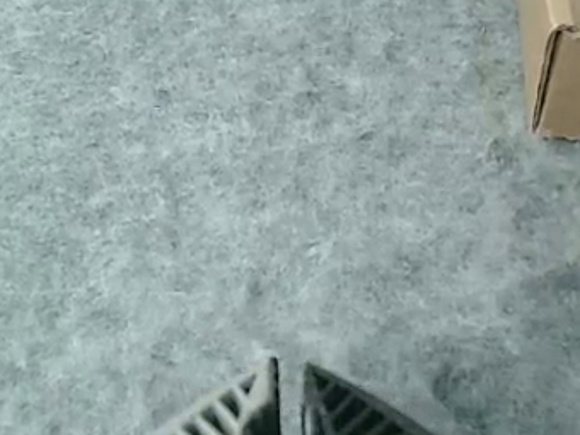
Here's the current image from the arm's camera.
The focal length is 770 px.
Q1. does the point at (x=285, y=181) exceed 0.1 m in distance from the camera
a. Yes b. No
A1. a.

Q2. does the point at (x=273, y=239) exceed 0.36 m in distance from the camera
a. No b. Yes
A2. a.

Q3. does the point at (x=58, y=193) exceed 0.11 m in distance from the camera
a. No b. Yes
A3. b.

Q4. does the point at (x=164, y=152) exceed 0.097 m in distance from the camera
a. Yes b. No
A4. a.

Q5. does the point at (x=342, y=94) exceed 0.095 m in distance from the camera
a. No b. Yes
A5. b.

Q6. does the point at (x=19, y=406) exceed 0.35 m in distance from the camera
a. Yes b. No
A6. b.

